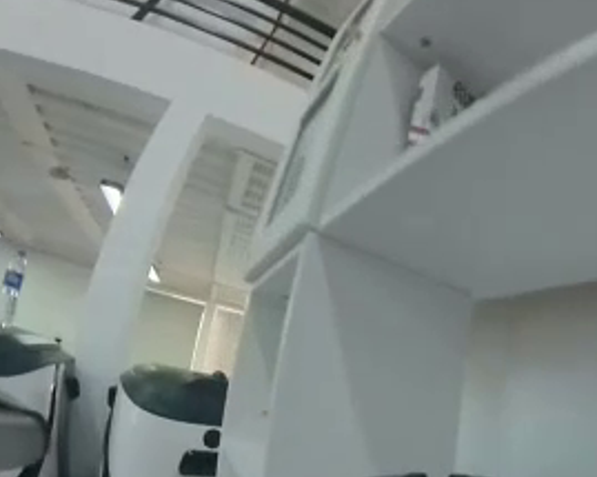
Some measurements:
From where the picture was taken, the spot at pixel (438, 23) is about 40.5 cm away.
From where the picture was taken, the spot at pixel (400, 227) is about 28.2 cm away.
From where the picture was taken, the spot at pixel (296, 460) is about 26.3 cm away.
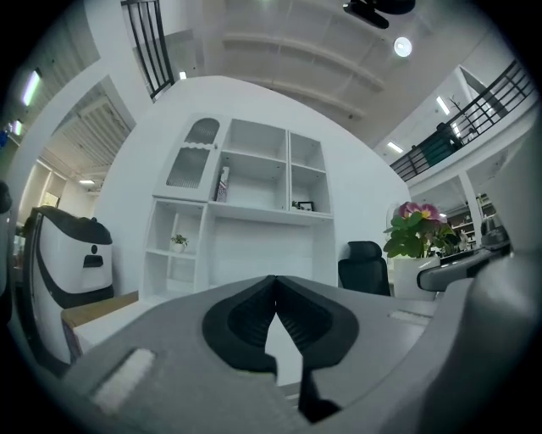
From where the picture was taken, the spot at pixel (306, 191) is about 99.5 cm away.
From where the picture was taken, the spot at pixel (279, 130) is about 83.3 cm away.
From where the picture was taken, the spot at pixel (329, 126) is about 135.2 cm away.
